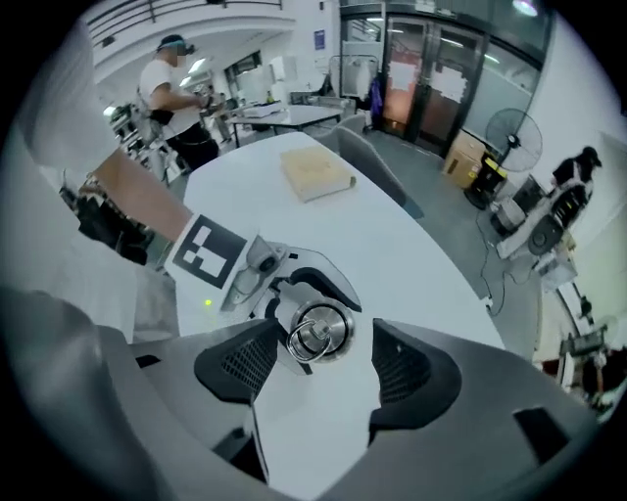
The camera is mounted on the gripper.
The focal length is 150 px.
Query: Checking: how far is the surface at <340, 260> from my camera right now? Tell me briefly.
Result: Roughly 0.299 metres from the viewpoint.
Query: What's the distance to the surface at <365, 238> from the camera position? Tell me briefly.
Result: Maybe 0.327 metres.
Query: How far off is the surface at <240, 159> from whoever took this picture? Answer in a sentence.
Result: The surface at <240, 159> sits about 0.527 metres away.
